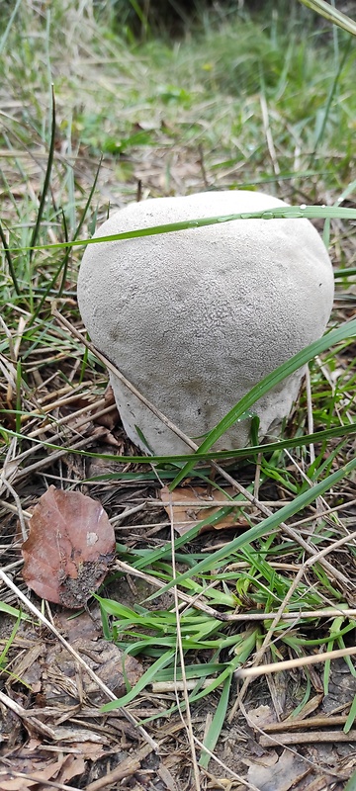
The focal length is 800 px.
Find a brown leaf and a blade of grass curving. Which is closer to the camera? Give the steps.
Brown leaf: at (67, 548), depth ~ 37.2 cm
Blade of grass curving: at (45, 179), depth ~ 46.9 cm
Compare the depths: 37.2 < 46.9
Answer: brown leaf
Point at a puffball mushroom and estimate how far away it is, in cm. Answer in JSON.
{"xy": [203, 311], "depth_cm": 35.2}
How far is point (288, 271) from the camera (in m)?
0.365
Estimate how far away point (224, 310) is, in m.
0.352
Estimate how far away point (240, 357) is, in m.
0.361
